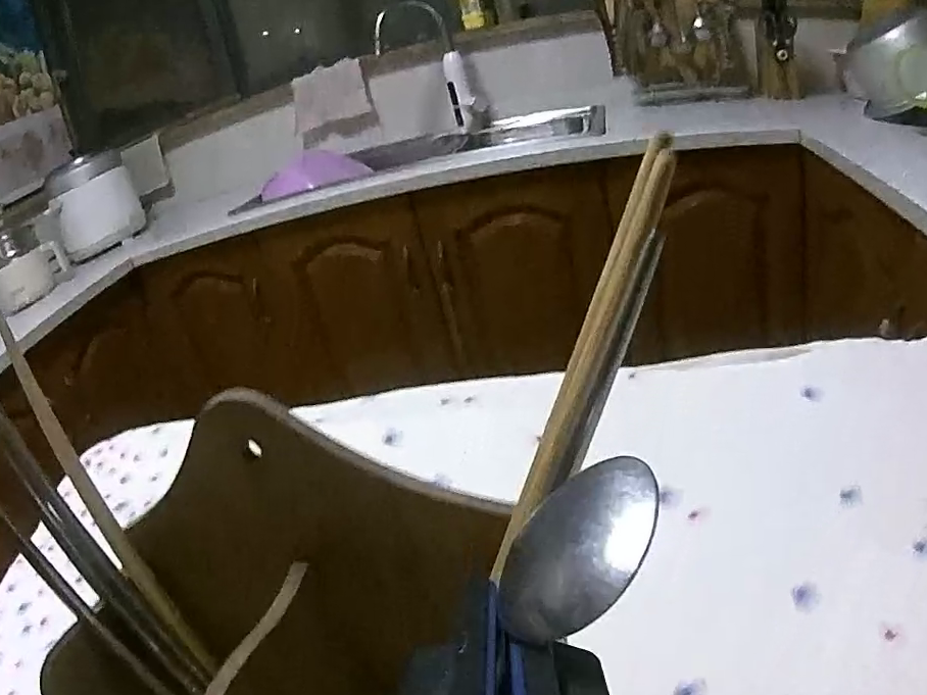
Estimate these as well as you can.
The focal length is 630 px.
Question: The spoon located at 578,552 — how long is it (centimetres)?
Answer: 3.6 centimetres.

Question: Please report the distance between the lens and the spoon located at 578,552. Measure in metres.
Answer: Approximately 0.100 metres.

